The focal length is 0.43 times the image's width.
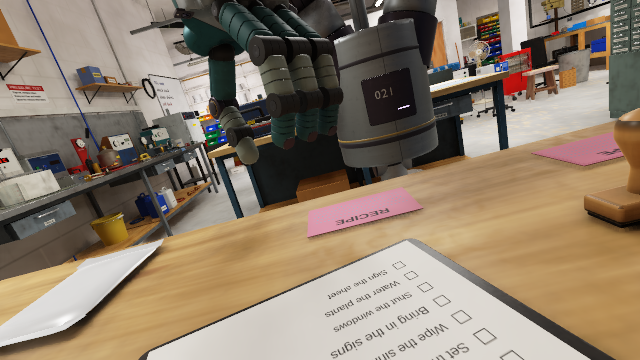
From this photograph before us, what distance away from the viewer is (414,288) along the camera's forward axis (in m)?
0.189

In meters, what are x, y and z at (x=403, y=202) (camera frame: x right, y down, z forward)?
(0.096, 0.026, 0.328)

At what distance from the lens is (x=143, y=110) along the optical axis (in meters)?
4.665

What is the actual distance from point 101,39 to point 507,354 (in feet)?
18.148

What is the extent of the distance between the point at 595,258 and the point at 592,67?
1027.9 cm

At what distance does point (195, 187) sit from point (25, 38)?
2438 mm

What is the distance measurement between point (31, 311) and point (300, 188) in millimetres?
1913

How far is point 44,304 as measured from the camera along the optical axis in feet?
1.021

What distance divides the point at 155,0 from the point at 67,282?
22.191ft

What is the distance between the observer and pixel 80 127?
3.355m

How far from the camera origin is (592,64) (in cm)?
756.2

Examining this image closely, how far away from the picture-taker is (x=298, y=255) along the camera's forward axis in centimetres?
28.1

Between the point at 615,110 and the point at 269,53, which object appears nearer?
the point at 269,53

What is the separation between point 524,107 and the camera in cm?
494.3

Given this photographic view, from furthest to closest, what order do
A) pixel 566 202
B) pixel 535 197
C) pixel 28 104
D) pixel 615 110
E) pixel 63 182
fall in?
pixel 615 110
pixel 28 104
pixel 63 182
pixel 535 197
pixel 566 202

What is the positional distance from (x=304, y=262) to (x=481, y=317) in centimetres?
15.0

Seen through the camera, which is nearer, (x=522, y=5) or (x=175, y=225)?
(x=175, y=225)

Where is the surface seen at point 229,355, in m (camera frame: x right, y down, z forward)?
(-0.056, 0.108, 0.177)

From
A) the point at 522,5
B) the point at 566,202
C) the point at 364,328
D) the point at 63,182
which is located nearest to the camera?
the point at 364,328

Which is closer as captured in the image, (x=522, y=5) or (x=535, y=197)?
(x=535, y=197)

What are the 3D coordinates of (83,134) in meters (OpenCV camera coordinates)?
(-2.778, -0.534, 3.371)

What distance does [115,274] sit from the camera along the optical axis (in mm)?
327

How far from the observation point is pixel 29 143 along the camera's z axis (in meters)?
2.730
